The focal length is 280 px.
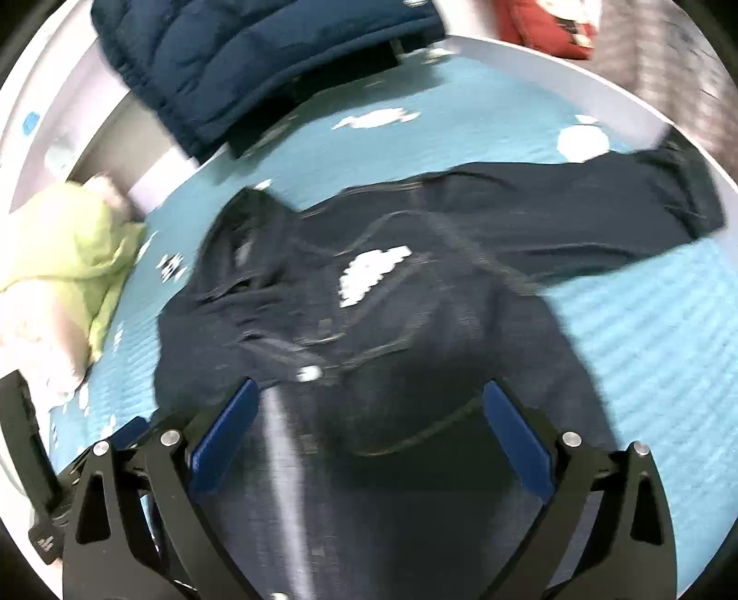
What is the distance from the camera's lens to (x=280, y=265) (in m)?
0.342

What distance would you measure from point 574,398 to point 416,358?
0.134 m

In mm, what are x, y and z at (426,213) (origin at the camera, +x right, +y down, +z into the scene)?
(60, -98, 293)

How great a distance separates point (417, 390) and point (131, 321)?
2.047 ft

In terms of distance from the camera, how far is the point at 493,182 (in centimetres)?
28.5

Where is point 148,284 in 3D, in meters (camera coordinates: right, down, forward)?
(-0.509, -0.044, 0.509)

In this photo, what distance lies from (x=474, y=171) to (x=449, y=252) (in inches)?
4.68

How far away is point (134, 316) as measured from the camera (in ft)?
1.550

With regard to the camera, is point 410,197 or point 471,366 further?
point 410,197

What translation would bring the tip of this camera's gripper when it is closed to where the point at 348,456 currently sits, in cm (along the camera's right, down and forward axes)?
(-1.9, 8.9, 8.3)

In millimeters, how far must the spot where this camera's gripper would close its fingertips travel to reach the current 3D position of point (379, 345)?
120

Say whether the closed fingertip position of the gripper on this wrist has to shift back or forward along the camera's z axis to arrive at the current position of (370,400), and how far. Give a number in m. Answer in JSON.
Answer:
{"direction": "forward", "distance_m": 0.099}

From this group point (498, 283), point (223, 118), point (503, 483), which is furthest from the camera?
point (223, 118)

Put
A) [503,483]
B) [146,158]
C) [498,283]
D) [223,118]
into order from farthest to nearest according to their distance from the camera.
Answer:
[146,158], [223,118], [498,283], [503,483]

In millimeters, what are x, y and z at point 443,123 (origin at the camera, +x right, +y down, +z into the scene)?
(121, -298, 395)

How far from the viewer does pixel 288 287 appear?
322 mm

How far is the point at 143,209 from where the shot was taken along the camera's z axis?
778mm

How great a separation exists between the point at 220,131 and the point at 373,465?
55.1 centimetres

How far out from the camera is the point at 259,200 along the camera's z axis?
0.385 meters

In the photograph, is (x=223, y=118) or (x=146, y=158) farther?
(x=146, y=158)

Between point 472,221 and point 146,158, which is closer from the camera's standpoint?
point 472,221

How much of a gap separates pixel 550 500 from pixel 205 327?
0.392 metres

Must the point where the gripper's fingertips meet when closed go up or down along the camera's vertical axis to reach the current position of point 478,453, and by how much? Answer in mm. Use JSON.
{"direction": "down", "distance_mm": 71}

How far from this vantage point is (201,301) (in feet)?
1.161

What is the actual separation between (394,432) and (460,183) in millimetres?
266

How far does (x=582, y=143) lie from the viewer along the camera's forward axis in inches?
10.99

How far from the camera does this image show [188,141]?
1.398ft
